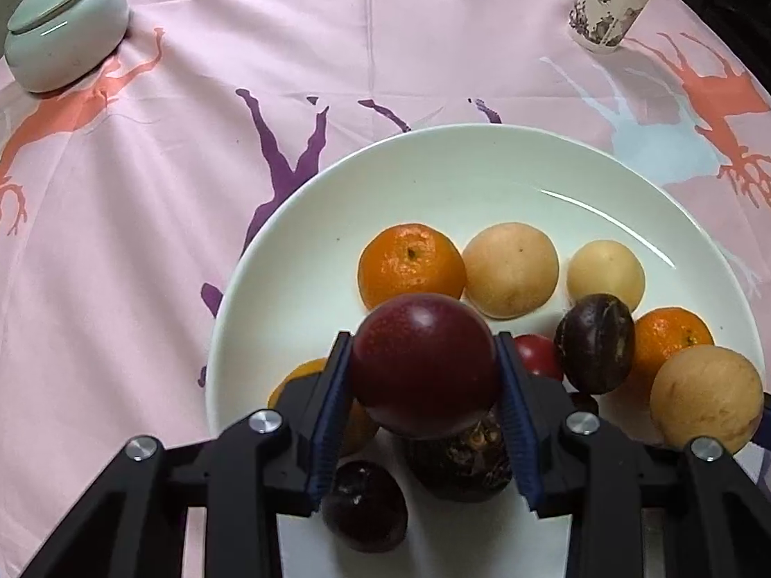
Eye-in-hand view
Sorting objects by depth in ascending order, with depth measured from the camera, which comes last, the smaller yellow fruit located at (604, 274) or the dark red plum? the smaller yellow fruit
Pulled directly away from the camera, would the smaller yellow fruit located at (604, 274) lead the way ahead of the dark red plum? yes
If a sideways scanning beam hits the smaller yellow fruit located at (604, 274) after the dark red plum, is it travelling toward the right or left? right
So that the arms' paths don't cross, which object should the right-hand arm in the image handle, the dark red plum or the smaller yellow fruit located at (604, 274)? the smaller yellow fruit
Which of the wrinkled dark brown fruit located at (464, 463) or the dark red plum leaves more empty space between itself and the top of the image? the wrinkled dark brown fruit
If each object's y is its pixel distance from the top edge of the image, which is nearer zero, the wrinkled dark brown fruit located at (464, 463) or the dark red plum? the dark red plum
